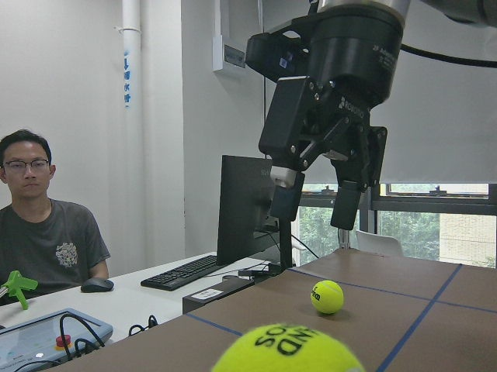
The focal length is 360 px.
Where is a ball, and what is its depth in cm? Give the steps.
Pixel: (327, 294)
Opposite edges: (327, 280), (327, 313)
Size in pixels = 313 - 280 = 33 px
True size ≈ 6.8 cm
Distance from the camera = focal length * true size / size in pixels = 360 * 6.8 / 33 = 74.2 cm
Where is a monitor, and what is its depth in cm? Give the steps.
Pixel: (247, 230)
Opposite edges: (247, 256), (252, 158)
Size in pixels = sqrt((252 - 247)^2 + (256 - 158)^2) = 98 px
True size ≈ 31.5 cm
Distance from the camera = focal length * true size / size in pixels = 360 * 31.5 / 98 = 115.7 cm
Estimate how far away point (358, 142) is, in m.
0.321
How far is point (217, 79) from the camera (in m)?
2.677
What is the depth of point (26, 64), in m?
2.146
